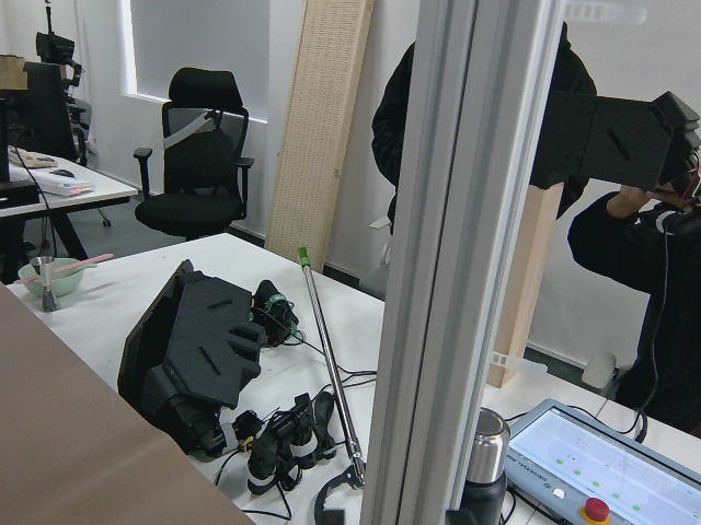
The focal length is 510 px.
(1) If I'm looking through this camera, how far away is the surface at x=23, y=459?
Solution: about 0.598m
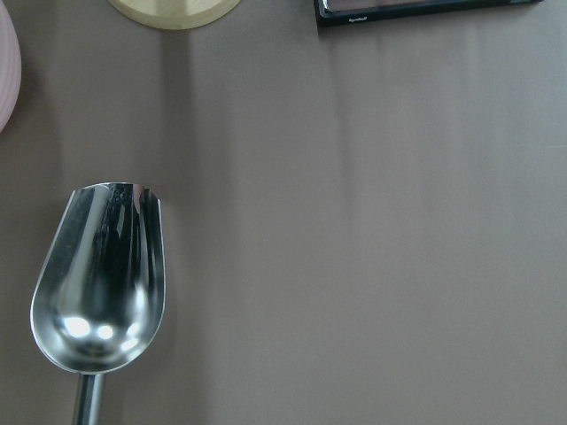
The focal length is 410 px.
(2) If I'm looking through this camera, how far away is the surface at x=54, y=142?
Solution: about 0.346m
